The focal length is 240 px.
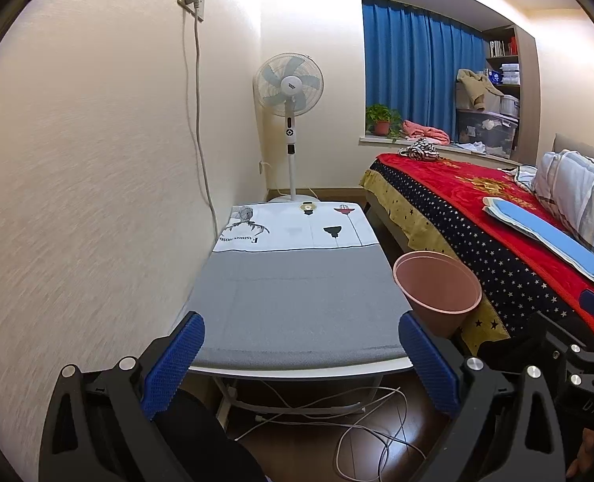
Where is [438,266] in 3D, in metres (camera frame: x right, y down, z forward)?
(0.409, 0.073, 0.619)

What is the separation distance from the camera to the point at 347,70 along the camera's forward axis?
148.1cm

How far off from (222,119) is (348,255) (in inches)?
24.34

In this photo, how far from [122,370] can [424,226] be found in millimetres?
893

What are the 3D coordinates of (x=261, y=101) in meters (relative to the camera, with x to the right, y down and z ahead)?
(-0.226, -0.869, 1.330)

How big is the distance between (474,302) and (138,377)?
63.3 cm

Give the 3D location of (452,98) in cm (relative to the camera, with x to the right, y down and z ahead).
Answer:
(174.0, -161.9, 197.8)

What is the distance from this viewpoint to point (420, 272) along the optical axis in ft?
2.107

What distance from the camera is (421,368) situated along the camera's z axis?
8.1cm

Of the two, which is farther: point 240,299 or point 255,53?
point 255,53

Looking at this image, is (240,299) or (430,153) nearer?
(240,299)

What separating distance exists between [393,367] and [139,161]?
1.756ft

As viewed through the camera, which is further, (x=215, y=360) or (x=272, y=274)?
(x=272, y=274)

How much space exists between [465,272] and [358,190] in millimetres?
1498

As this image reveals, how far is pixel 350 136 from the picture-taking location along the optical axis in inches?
68.52

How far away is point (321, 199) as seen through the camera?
188.7 cm

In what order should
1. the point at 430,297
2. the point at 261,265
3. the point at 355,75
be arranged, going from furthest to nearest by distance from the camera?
the point at 355,75, the point at 430,297, the point at 261,265

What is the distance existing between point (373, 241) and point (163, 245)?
1.779ft

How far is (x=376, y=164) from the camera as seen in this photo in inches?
54.22

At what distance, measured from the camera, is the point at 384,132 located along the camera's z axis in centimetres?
187.2

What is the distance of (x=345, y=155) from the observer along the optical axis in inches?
71.63

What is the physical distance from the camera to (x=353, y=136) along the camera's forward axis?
1.738 metres

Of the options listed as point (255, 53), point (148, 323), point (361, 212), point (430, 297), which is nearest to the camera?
point (148, 323)
